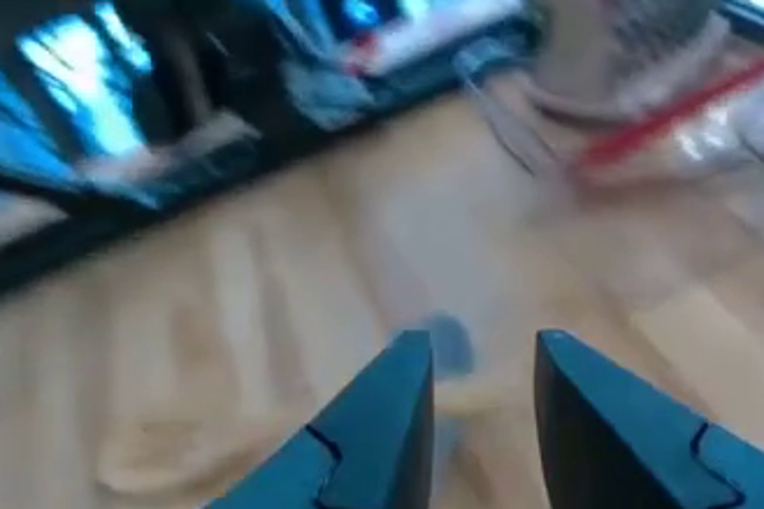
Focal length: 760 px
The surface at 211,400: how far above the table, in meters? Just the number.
0.000
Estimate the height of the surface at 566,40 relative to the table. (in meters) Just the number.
0.069
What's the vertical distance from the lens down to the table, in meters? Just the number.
0.318
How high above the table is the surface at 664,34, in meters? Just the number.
0.053
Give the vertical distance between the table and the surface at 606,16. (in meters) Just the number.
0.085
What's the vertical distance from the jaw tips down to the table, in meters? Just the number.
0.234
